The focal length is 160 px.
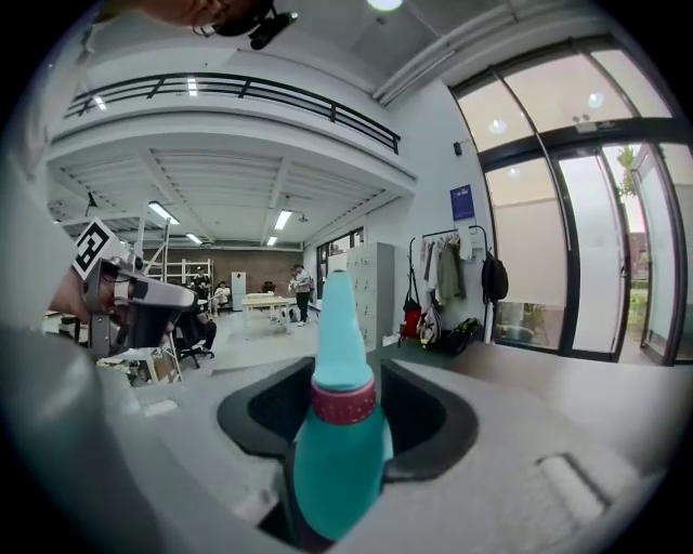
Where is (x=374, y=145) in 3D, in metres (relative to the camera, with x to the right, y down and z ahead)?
(0.326, -1.754, 1.783)

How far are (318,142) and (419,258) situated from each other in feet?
6.095

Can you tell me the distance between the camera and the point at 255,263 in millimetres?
5380

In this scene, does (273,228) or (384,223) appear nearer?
(384,223)

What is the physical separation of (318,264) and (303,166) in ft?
12.193

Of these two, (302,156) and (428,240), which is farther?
(428,240)

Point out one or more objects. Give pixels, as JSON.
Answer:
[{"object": "teal bottle", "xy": [338, 432]}, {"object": "red collar", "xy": [342, 401]}]

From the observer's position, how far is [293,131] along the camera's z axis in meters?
1.326

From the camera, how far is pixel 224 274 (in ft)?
15.989

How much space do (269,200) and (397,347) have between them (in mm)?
3480

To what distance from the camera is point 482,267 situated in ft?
5.231

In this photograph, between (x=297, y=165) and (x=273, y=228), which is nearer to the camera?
(x=297, y=165)

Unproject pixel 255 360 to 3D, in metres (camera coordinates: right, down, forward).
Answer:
(-1.446, 1.250, 2.176)

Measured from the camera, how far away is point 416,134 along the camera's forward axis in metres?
2.150

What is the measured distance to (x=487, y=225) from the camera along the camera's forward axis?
60.07 inches

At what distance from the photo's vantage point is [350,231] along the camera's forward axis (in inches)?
163.01

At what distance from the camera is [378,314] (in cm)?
261.5

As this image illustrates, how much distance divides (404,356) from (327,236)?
4.113 metres
